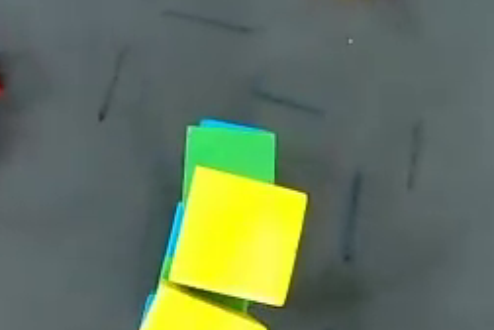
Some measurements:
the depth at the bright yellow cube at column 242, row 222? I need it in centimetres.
About 10 centimetres.
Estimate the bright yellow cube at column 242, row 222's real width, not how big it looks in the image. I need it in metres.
Around 0.03 metres, I'd say.
